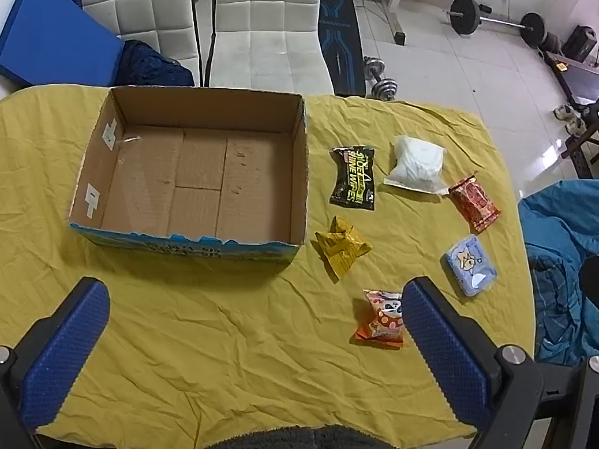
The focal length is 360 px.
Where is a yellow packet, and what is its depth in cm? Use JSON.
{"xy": [340, 246], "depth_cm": 51.3}
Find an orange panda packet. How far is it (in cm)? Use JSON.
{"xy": [382, 317], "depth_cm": 45.1}
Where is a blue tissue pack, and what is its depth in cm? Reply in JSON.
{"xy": [470, 265], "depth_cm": 49.7}
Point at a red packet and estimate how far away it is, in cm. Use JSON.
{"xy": [475, 203], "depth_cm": 55.8}
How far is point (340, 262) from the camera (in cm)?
51.0
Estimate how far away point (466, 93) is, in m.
1.720
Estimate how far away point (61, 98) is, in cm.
66.0
